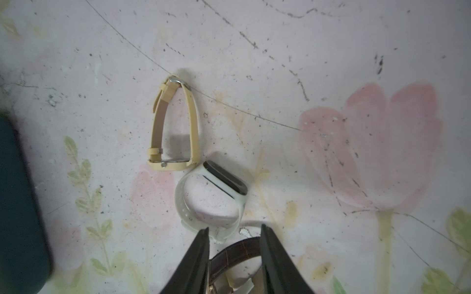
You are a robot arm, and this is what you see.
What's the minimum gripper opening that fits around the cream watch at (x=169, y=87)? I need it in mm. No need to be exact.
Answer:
40 millimetres
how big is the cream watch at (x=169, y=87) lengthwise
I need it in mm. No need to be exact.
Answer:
75 millimetres
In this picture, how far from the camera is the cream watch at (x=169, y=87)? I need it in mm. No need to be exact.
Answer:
145 millimetres
